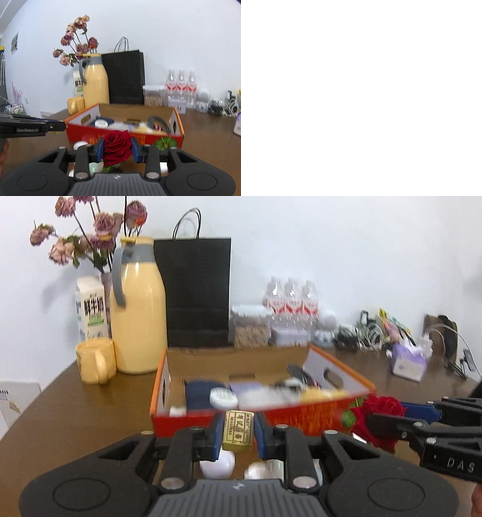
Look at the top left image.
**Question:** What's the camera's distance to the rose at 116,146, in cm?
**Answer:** roughly 12.1 cm

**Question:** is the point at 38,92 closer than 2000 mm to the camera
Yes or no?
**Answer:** yes

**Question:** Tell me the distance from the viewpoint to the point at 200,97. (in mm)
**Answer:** roughly 578 mm

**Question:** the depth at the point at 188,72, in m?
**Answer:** roughly 0.630 m

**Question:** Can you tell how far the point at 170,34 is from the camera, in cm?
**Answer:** roughly 62.0 cm

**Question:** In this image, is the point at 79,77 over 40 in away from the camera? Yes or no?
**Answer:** no

